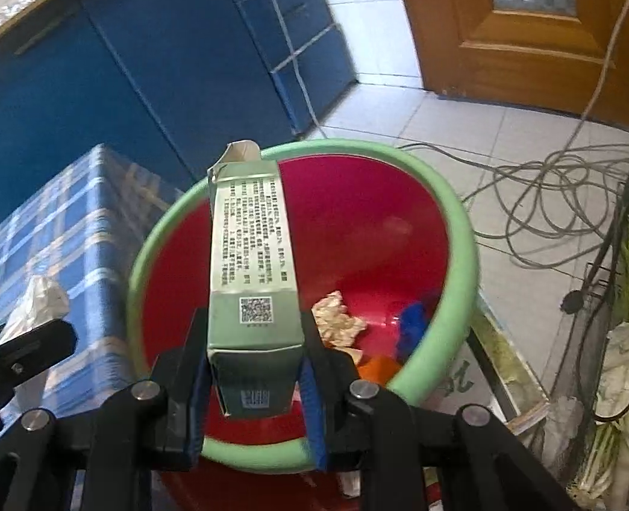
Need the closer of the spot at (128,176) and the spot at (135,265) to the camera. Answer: In the comparison between the spot at (128,176) and the spot at (135,265), the closer to the camera is the spot at (135,265).
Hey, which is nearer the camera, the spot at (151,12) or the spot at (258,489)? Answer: Of the spot at (258,489) and the spot at (151,12), the one nearer the lens is the spot at (258,489).
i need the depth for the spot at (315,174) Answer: The depth at the spot at (315,174) is 0.304 m.
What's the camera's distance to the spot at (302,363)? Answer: The estimated depth of the spot at (302,363) from the camera is 0.097 m.
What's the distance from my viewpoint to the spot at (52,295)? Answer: In this image, the depth of the spot at (52,295) is roughly 0.138 m.
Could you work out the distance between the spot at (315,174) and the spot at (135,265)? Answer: A straight line from the spot at (315,174) to the spot at (135,265) would be 0.165 m long.
